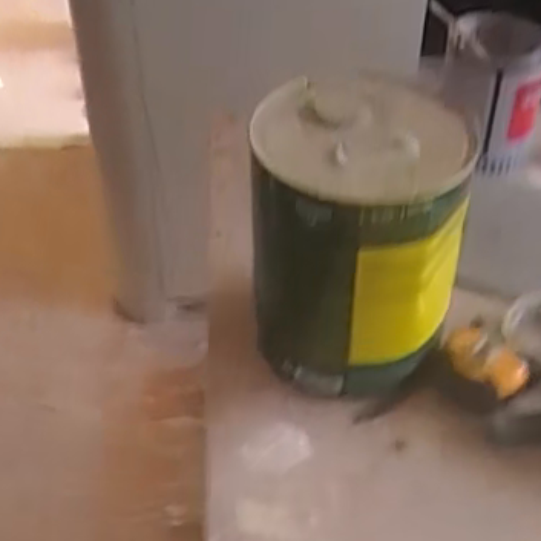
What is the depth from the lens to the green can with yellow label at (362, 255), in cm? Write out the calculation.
Opposite edges: (362, 74), (362, 395)
True span parallel to the image plane ≈ 25.4 cm
Span in the image = 395 − 74 = 321 px
Focal length ≈ 890 px
Distance = focal length × true span / span in the image = 890 × 25.4 / 321 = 70.4 cm
